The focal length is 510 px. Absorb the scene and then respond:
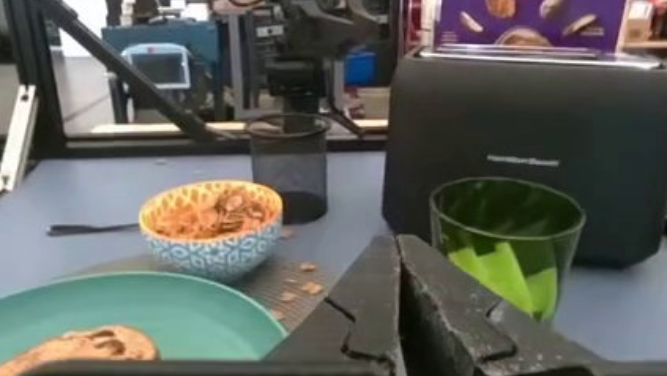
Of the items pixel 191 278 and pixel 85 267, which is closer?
pixel 191 278

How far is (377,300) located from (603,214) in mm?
398

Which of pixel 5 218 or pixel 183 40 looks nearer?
pixel 5 218

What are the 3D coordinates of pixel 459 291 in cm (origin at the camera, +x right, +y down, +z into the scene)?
(1.9, 1.5, 7.6)

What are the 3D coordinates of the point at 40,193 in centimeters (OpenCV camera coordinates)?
(-35.2, 0.6, 61.1)

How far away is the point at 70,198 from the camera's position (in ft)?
1.955

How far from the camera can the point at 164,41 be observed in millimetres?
2630

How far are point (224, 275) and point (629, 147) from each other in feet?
1.083

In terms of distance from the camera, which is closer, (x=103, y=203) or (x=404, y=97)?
(x=404, y=97)

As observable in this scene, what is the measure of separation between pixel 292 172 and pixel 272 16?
0.182m

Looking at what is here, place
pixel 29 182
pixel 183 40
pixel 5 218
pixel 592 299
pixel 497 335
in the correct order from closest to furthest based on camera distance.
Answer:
pixel 497 335, pixel 592 299, pixel 5 218, pixel 29 182, pixel 183 40

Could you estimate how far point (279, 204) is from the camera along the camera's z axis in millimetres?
435

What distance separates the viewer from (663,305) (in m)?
0.390

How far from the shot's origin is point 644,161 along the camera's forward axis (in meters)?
0.387

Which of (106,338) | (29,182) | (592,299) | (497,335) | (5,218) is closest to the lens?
(497,335)

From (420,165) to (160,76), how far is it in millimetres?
2481

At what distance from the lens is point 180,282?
1.183 ft

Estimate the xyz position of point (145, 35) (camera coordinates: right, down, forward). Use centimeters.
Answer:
(-96.9, -78.7, 259.6)

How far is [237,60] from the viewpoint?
2835 mm

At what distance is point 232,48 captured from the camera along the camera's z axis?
280.3 centimetres

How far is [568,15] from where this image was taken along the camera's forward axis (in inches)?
20.31

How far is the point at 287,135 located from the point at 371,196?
13.4cm

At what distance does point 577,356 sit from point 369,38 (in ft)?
1.745
